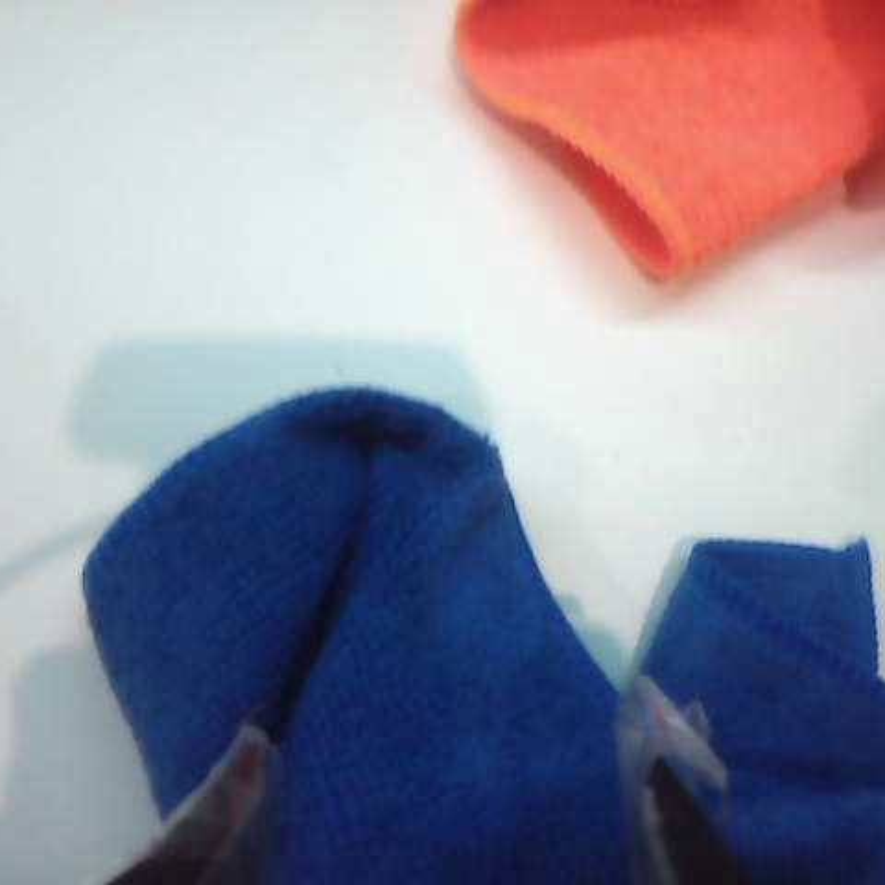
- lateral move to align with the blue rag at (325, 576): Left 2.8 centimetres
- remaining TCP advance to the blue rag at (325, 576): 5.3 centimetres
